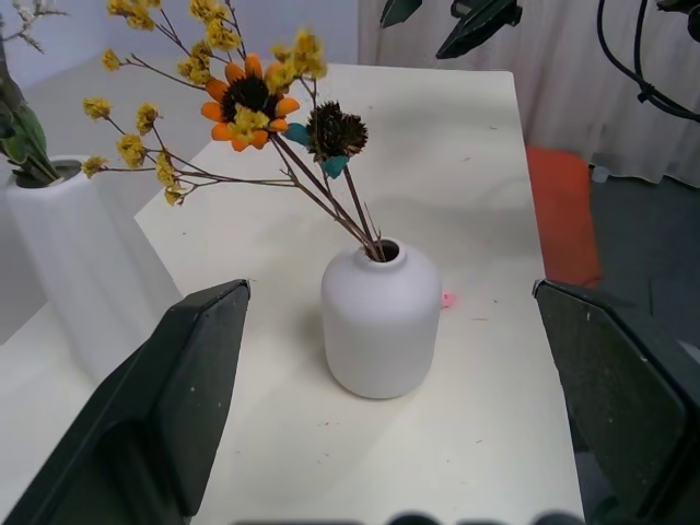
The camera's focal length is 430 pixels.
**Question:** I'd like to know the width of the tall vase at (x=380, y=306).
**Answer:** 6.4 centimetres

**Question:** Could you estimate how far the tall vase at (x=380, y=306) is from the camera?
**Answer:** 22.3 centimetres

